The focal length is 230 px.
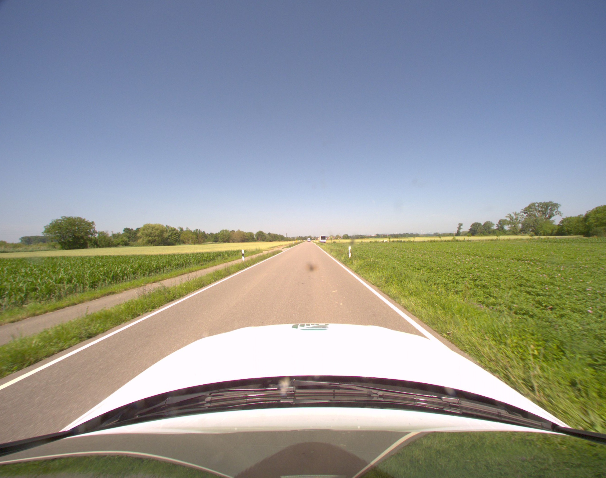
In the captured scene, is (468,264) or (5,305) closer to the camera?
(5,305)

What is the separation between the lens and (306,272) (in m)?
10.4

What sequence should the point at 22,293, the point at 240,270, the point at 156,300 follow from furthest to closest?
the point at 240,270, the point at 22,293, the point at 156,300

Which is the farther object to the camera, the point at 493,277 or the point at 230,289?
the point at 493,277

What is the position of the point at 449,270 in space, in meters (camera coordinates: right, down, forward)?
(6.74, 1.55, 10.75)

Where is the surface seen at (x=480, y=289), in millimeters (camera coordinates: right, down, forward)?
(5406, 1591, 7069)

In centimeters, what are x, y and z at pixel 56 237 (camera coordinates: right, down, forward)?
(-8845, -11, 7997)

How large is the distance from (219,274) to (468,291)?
30.7 ft

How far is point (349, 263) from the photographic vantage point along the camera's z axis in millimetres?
12511

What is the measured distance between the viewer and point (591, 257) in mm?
17355

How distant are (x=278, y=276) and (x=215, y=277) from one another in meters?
2.65

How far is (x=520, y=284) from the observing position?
798 centimetres

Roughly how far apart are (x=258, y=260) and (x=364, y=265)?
31.5 ft

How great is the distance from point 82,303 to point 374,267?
1050 centimetres

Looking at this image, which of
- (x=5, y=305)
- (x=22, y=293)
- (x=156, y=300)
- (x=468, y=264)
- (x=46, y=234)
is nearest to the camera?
(x=156, y=300)

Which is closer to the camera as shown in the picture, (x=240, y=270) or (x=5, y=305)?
(x=5, y=305)

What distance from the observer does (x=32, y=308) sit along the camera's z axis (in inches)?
266

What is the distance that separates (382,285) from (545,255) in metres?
22.1

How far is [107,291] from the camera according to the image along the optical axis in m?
8.85

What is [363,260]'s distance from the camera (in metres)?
11.2

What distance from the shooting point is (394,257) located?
1786 cm

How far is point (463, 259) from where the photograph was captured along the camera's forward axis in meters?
16.8

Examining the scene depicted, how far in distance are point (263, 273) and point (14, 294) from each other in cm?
845
